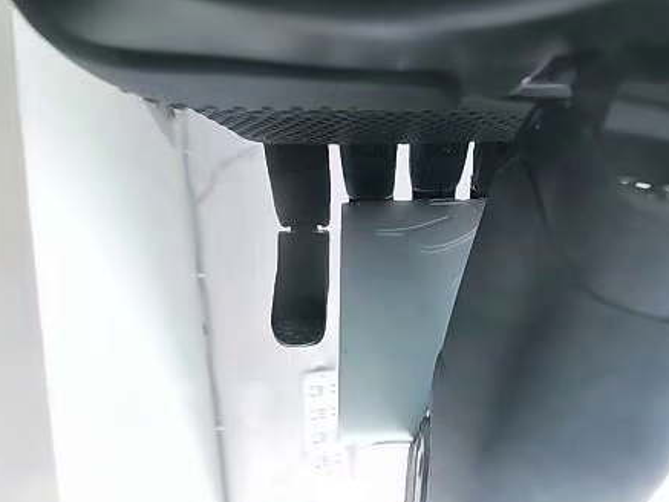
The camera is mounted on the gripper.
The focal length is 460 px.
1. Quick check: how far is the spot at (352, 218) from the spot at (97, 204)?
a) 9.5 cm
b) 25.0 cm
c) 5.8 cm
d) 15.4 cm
b
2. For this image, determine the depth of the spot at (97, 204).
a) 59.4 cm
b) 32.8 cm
b
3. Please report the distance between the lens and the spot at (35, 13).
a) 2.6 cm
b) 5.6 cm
b
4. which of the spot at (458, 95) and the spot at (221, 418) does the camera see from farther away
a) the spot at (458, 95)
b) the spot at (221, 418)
b
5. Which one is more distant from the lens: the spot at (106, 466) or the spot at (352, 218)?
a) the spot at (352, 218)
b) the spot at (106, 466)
b
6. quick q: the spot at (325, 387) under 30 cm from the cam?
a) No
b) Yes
a
